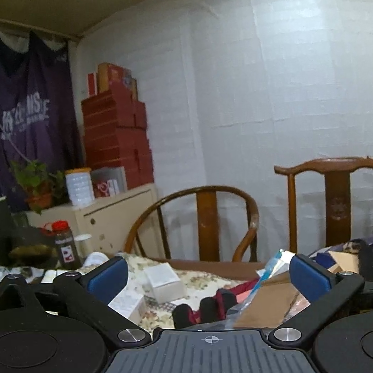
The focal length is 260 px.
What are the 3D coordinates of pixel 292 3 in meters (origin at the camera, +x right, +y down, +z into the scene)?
(0.554, -1.017, 1.116)

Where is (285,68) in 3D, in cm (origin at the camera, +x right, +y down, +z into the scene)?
(50.1, -61.8, 121.3)

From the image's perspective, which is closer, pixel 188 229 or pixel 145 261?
pixel 145 261

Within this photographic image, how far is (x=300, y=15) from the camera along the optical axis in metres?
1.11

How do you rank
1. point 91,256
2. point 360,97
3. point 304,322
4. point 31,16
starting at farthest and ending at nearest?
point 31,16 > point 360,97 > point 91,256 > point 304,322

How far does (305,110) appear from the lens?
1216mm

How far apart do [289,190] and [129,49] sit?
1.38m

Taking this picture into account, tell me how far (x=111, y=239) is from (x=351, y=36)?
1612mm

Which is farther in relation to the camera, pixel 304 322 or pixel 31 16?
pixel 31 16

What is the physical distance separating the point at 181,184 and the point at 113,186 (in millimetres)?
462

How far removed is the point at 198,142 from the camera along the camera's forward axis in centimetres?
153.5

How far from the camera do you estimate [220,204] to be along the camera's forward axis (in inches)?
57.97

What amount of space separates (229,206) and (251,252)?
294 mm

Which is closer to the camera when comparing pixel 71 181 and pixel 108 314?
pixel 108 314

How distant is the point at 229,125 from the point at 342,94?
2.113ft

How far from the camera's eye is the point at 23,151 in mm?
1389

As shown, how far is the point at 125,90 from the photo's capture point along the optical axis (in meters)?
1.44

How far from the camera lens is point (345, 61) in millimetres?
1083

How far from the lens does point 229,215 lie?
146.4 centimetres

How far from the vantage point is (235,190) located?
1.35 m

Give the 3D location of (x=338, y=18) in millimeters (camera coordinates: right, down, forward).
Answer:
(789, -924, 1043)

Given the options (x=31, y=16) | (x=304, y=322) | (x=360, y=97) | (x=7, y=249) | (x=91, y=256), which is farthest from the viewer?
(x=31, y=16)

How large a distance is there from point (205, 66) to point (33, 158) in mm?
1166
